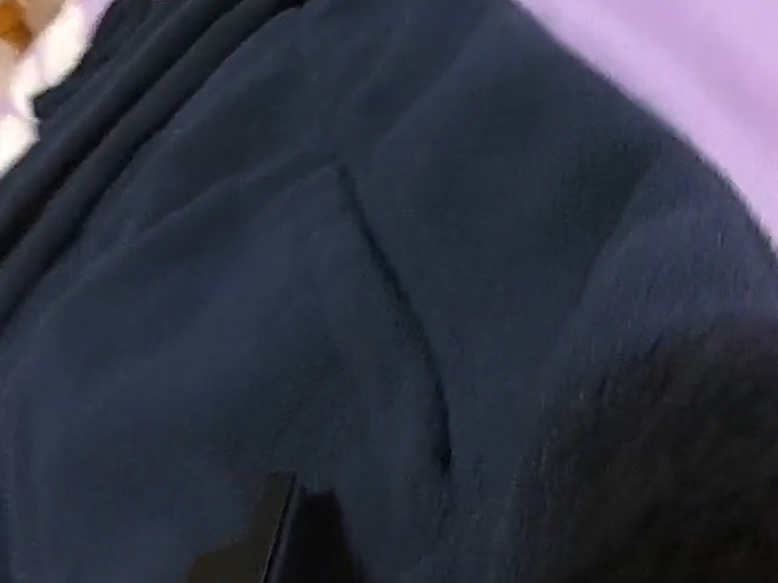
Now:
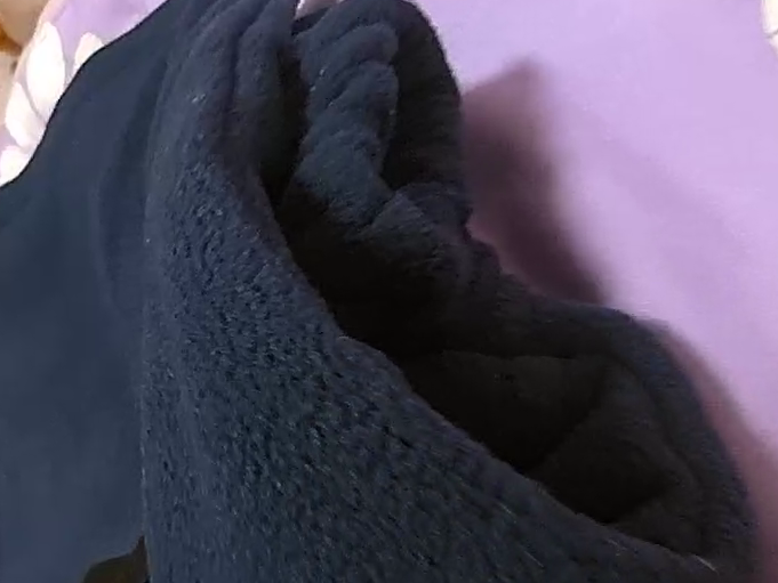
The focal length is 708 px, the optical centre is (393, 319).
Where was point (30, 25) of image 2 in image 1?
[52, 11]
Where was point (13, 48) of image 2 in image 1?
[25, 37]
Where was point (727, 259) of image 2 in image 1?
[669, 4]
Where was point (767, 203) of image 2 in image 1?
out of view
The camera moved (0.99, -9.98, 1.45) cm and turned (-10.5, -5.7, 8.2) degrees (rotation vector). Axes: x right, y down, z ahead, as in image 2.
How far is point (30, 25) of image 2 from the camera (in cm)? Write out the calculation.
In image 1: (52, 11)
Lens distortion: too large to triangulate
Depth ≈ 65.6 cm
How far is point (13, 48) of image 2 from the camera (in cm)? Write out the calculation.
In image 1: (25, 37)
Lens distortion: too large to triangulate
Depth ≈ 72.7 cm
